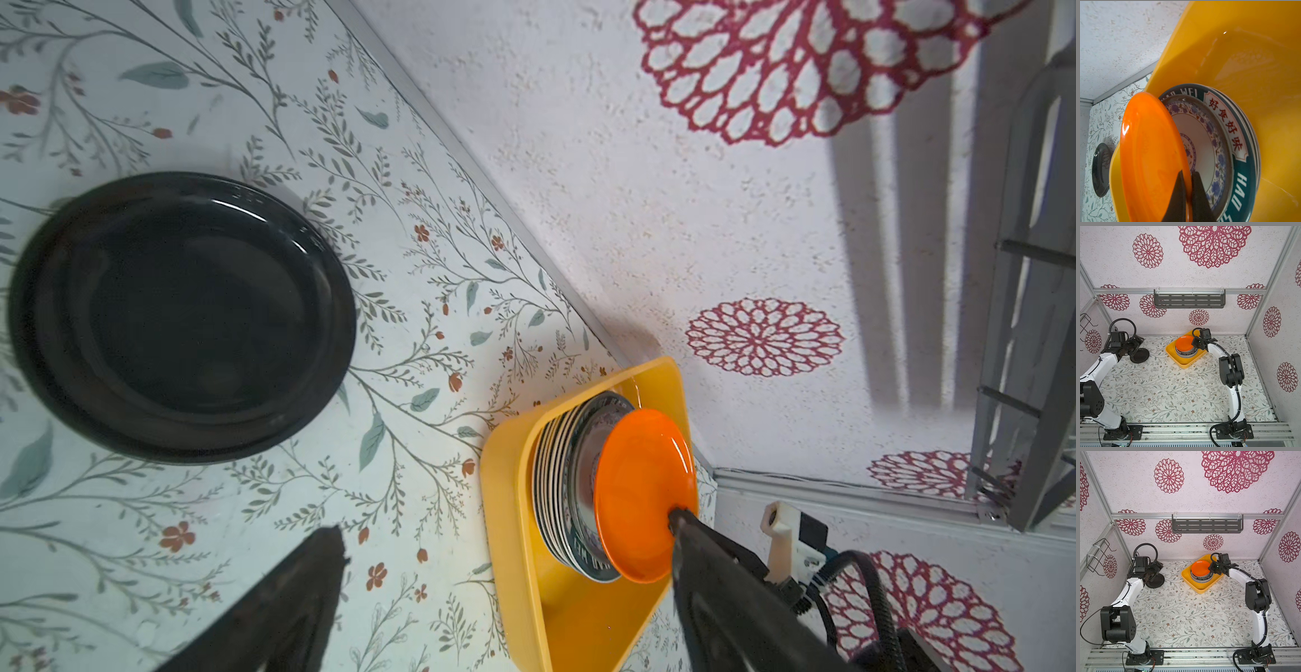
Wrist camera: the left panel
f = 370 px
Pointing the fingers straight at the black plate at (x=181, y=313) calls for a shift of 18 cm to the left and 0 cm up.
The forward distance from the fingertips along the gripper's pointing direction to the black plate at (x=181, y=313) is 13 cm.
